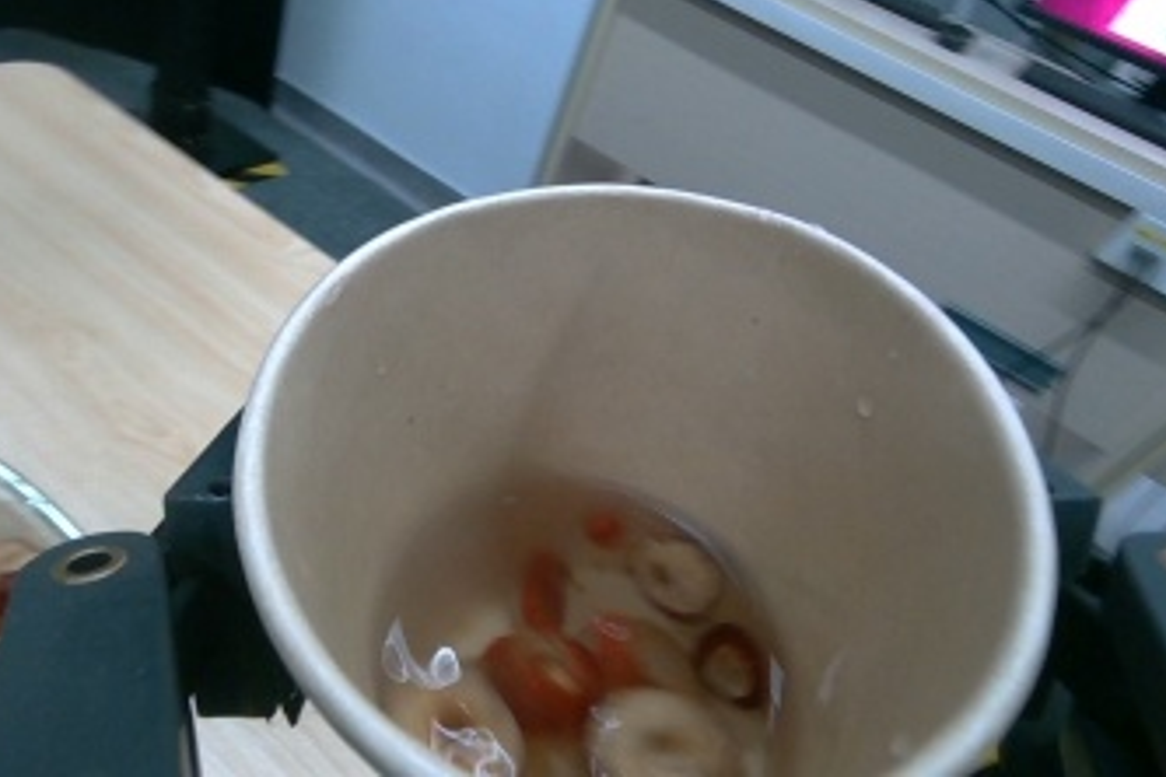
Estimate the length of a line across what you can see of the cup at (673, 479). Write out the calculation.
Physical size ≈ 7.3 cm
Edges: (236, 479), (1041, 479)
Apparent size = 1041 - 236 = 805 px
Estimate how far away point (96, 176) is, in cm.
53.1
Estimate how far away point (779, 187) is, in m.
1.390
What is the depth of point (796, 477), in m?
0.104
